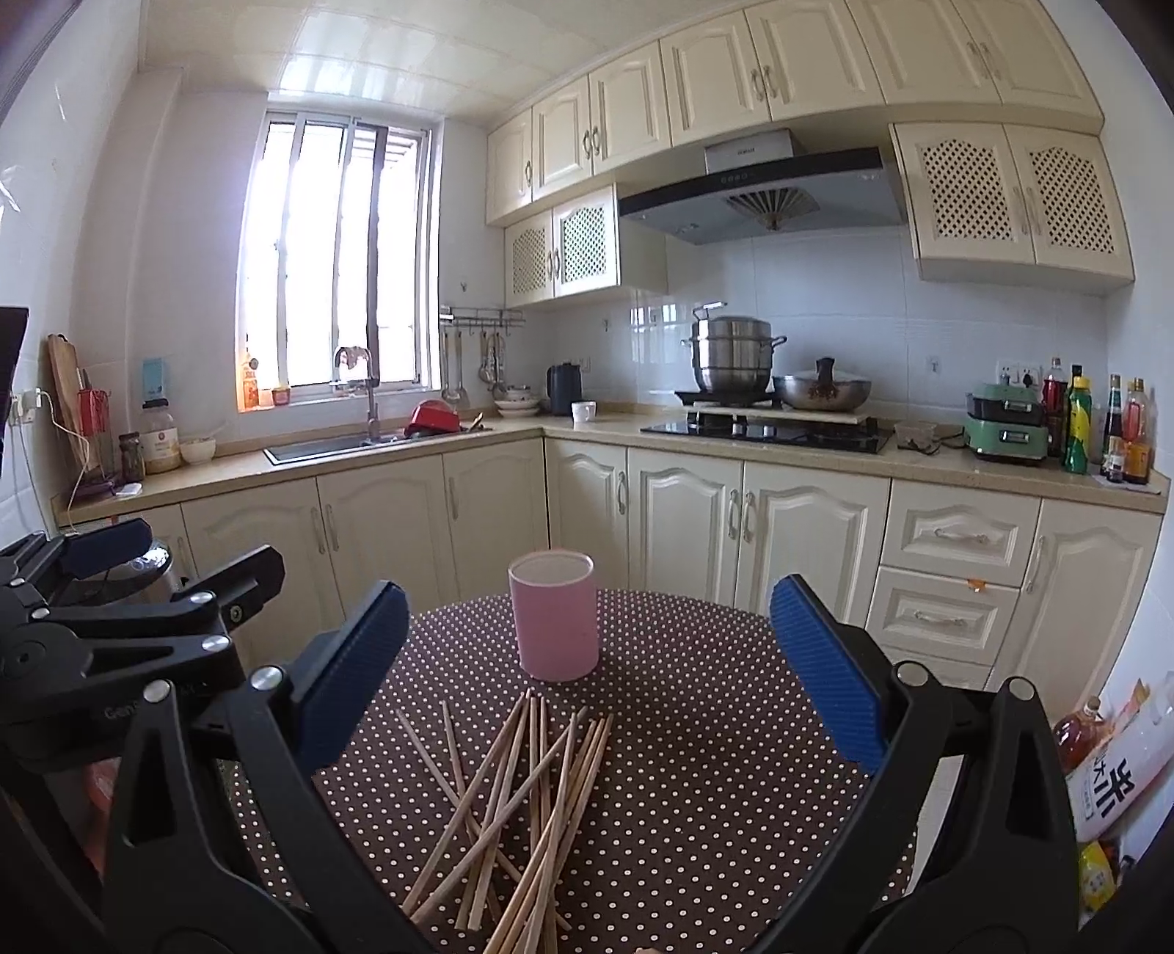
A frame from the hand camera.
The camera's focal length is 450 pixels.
**What width must the gripper clear to close on the pink cylindrical cup at pixel (551, 615)? Round it.**
0.08 metres

**Which of the pink cylindrical cup at pixel (551, 615) and the brown polka-dot cloth at pixel (698, 734) is the camera farther from?**
the pink cylindrical cup

